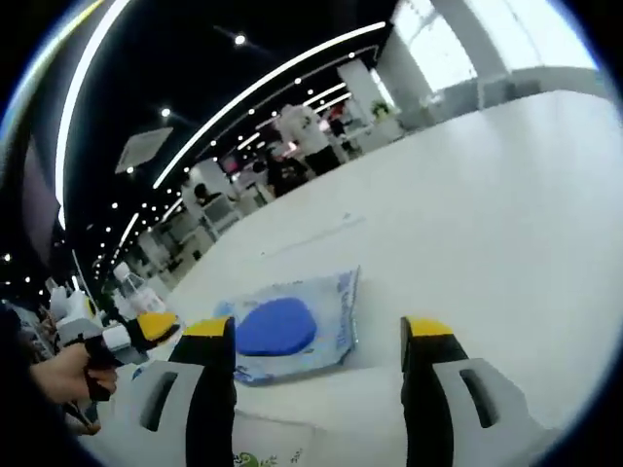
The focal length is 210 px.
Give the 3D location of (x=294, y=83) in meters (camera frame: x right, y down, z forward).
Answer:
(-0.522, -3.571, 4.105)

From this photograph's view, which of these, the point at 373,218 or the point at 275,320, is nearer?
the point at 275,320

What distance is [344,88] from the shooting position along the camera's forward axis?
4.462m

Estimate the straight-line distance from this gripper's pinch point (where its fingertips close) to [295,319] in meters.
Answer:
0.078

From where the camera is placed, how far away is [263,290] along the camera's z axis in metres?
0.266

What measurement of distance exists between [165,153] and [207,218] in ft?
7.737

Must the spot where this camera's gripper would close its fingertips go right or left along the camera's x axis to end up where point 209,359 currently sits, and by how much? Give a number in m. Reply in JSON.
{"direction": "left", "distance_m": 0.056}

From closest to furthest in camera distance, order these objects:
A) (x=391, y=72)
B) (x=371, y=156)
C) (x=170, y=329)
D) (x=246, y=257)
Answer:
1. (x=170, y=329)
2. (x=246, y=257)
3. (x=371, y=156)
4. (x=391, y=72)

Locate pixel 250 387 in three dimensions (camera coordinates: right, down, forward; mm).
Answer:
(-62, 149, 146)

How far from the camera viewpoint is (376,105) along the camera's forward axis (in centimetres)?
269.5

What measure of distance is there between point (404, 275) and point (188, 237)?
5246 mm

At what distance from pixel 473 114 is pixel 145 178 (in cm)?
552.5

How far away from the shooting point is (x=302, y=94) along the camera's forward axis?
4.636 m

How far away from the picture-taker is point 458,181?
10.23 inches

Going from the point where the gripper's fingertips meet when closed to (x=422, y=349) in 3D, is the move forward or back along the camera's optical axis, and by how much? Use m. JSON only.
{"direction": "back", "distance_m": 0.062}

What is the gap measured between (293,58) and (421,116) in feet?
8.602

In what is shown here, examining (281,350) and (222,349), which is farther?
(281,350)

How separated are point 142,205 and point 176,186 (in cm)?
114.8

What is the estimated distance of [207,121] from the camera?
345.8cm

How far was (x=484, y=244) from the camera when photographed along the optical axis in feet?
0.479

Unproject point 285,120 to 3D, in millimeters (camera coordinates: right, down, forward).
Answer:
(-356, -1292, 2180)

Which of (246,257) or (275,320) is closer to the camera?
(275,320)

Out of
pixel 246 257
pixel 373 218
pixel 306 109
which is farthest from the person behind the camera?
pixel 306 109

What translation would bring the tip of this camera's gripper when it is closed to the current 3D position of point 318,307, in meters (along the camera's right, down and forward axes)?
(-0.008, 0.021, 0.064)

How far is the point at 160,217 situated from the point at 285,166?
4.180 m

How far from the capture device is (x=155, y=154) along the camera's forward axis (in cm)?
272.4

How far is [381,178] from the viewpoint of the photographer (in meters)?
0.458
